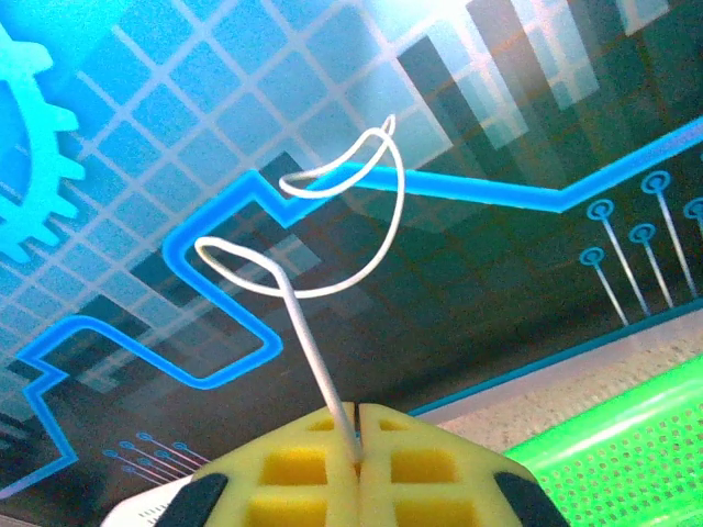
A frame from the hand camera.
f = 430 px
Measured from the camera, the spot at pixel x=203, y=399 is 46.2 centimetres away.
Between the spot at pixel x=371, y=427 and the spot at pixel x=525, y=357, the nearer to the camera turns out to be the spot at pixel x=371, y=427.
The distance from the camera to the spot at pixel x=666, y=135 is 26.6 centimetres.
